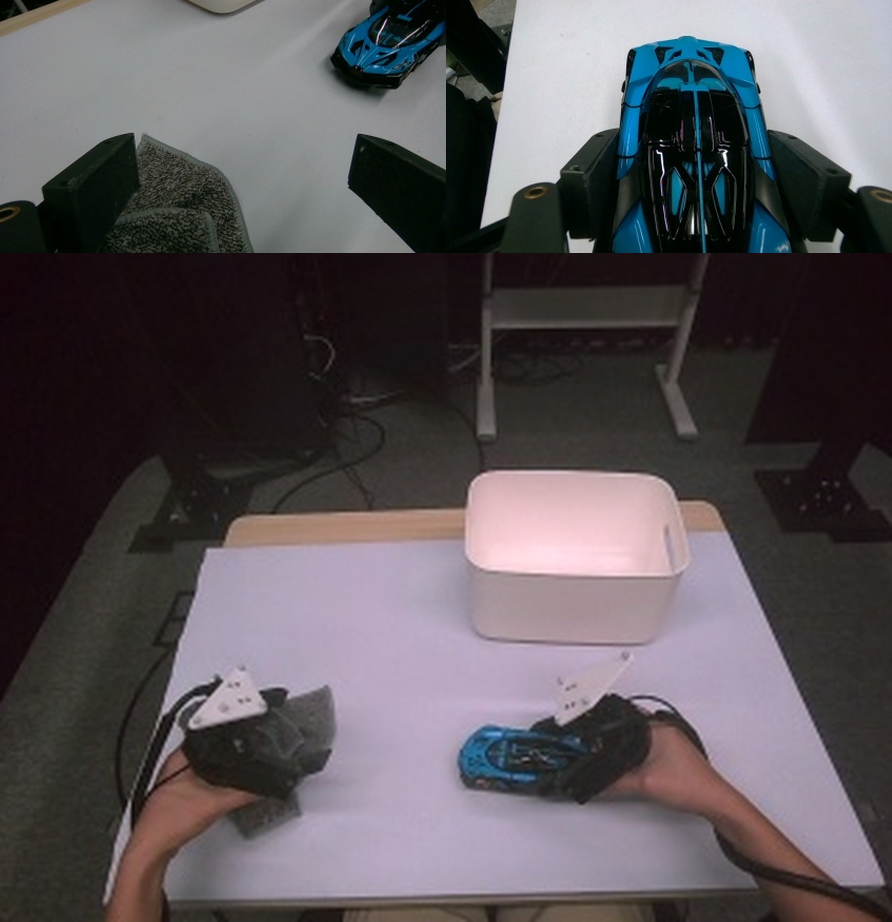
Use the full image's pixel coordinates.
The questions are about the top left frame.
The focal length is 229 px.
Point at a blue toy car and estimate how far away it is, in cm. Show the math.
Location: (391, 42)
Edge pixels: (369, 15), (423, 61)
Span in pixels = √((423 − 369)² + (61 − 15)²) = 71 px
Real span ≈ 6.7 cm
Distance from the camera = focal length × real span ÷ span in pixels = 229 × 6.7 ÷ 71 = 21.6 cm
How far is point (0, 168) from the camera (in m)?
0.181
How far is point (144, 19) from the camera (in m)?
0.312
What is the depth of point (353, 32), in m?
0.231
